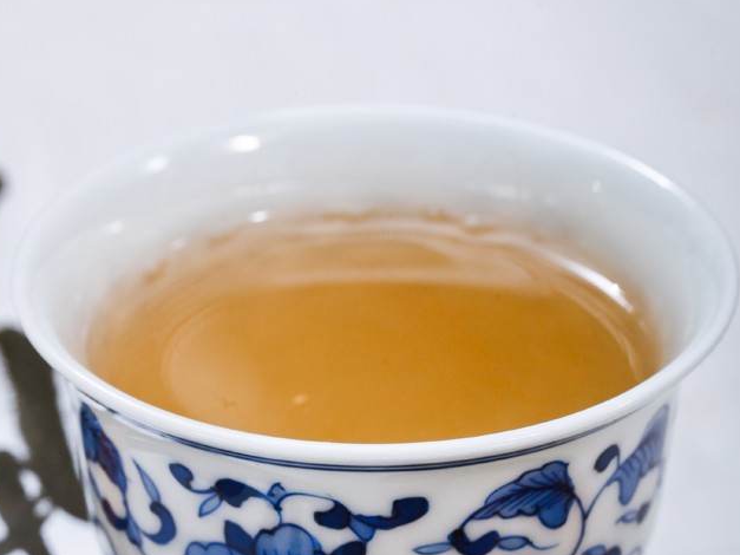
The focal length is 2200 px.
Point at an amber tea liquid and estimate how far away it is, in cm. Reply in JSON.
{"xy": [371, 330], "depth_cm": 23.2}
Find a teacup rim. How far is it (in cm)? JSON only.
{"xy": [378, 452], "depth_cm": 19.4}
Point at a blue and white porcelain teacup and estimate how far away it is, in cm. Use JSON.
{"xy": [375, 527], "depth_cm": 20.1}
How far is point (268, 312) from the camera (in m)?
0.237
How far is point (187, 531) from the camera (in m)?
0.209
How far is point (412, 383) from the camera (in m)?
0.221
